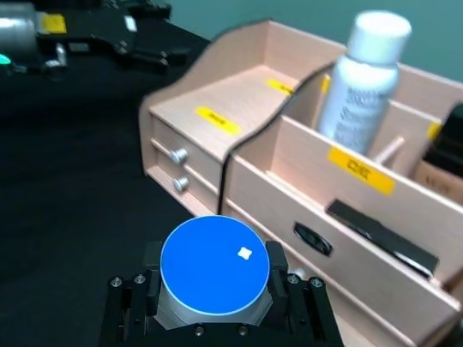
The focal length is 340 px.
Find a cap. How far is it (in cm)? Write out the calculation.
Position in the image: (381, 34)
Endpoints: (352, 30), (405, 46)
Apparent span = sqrt((405 - 352)^2 + (46 - 30)^2) = 55 px
Real span ≈ 3.4 cm
Depth = focal length * real span / apparent span = 340 * 3.4 / 55 = 21.0 cm
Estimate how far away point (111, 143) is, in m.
0.415
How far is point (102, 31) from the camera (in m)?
0.343
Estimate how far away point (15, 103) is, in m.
0.476
